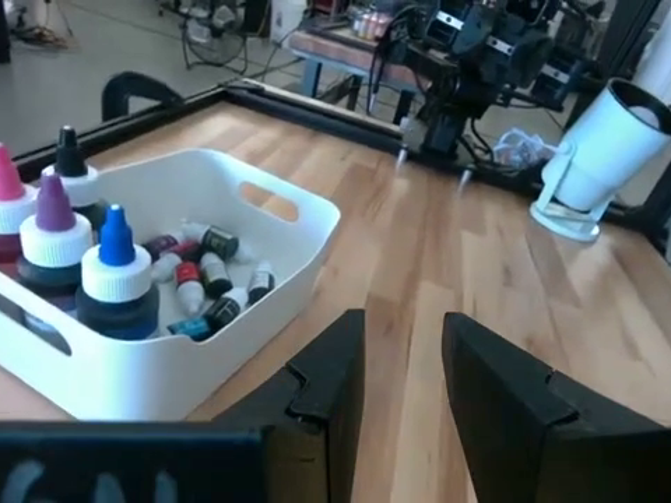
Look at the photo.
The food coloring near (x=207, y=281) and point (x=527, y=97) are 0.445 m apart.
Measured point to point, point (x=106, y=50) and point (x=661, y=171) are 4.401 m apart.
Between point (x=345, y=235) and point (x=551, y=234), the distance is 0.318 m.
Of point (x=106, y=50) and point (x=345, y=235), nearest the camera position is point (x=345, y=235).
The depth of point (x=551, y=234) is 0.608 m.
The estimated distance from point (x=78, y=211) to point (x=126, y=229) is 0.079 m.
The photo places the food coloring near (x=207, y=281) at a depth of 0.340 m.
